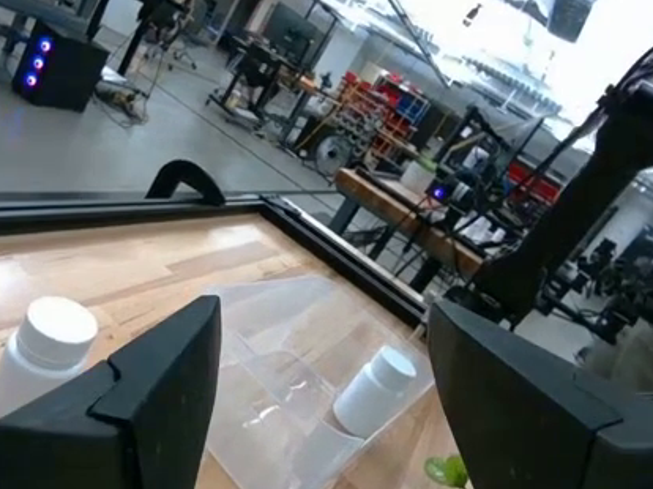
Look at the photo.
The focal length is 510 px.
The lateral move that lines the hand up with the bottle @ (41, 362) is 13.1 cm to the left.
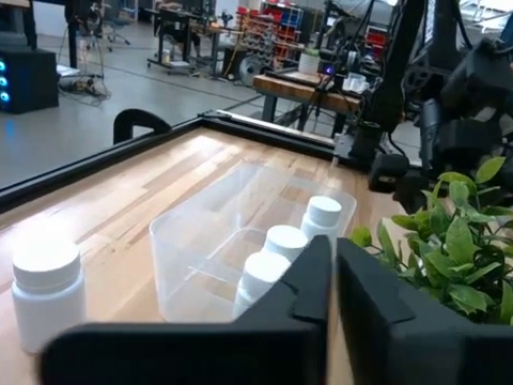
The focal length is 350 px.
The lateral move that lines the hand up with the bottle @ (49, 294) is 17.4 cm to the left.
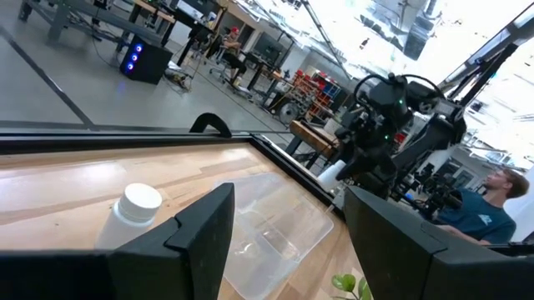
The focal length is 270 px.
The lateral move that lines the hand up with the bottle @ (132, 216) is 13.7 cm to the left.
